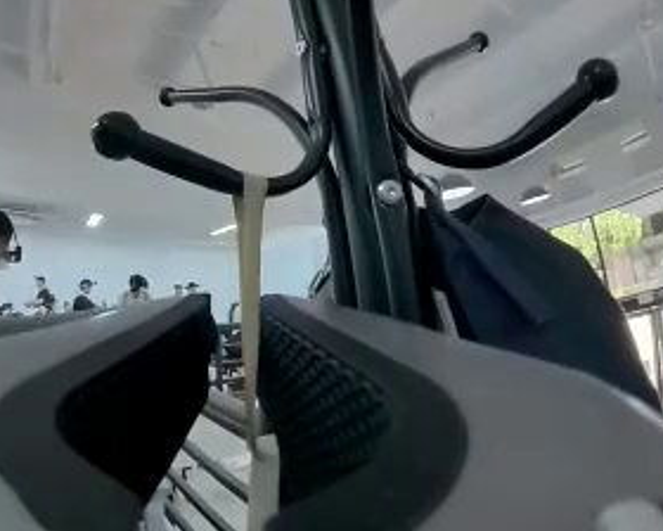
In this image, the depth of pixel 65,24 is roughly 2.0 m.
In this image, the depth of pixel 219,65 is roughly 3.1 m.
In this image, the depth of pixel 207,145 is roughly 3.7 m.
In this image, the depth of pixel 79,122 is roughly 2.9 m.
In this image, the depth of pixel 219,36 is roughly 2.7 m.
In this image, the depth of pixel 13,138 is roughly 2.5 m.
